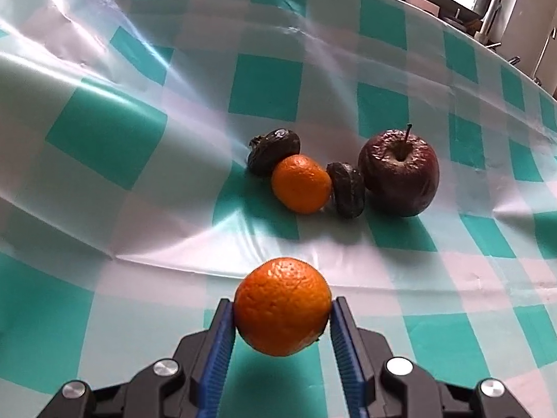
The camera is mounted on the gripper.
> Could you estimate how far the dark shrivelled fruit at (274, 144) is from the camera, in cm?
21.0 cm.
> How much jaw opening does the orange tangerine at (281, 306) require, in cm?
3.7 cm.
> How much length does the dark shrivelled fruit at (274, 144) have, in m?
0.042 m.
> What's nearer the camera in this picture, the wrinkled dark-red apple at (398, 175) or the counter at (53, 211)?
The counter.
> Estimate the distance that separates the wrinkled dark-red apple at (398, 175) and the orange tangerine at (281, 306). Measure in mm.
149 mm.
